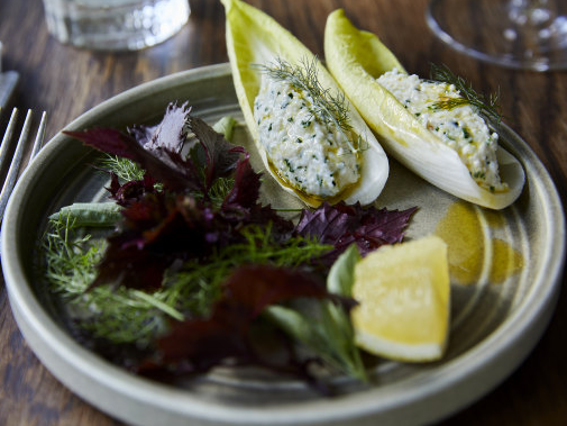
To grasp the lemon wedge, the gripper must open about 3.7 cm.
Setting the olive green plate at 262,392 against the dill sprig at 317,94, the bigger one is the olive green plate.
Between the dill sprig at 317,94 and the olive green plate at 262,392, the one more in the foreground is the olive green plate.
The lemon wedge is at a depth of 39.7 cm.
